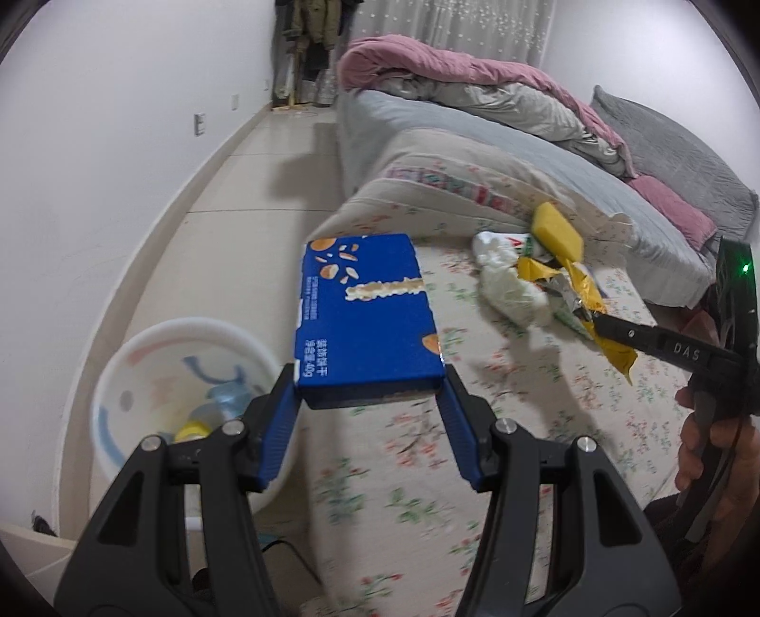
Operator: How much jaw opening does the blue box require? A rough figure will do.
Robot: 5cm
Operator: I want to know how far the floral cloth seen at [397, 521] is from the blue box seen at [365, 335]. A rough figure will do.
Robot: 14cm
